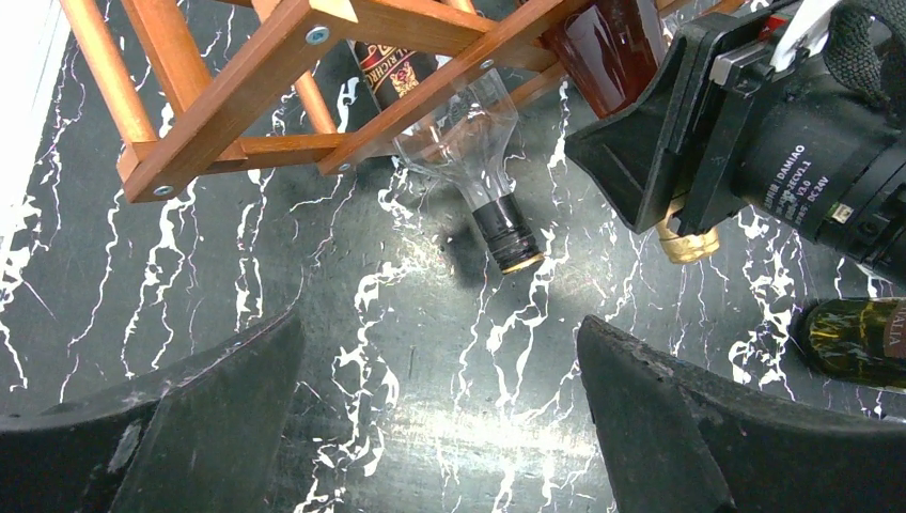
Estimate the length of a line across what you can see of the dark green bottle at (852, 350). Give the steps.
Physical size ≈ 6.5 cm
Endpoints: (852, 300), (852, 381)
Size in pixels = 381 − 300 = 81 px
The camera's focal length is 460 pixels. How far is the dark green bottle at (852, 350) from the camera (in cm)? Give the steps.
Distance = focal length × physical size / size in pixels = 460 × 6.5 / 81 = 36.9 cm
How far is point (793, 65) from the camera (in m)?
0.17
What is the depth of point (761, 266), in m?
0.41
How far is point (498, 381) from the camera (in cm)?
36.3
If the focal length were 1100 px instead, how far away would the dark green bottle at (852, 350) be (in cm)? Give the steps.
Distance = focal length × physical size / size in pixels = 1100 × 6.5 / 81 = 88.3 cm
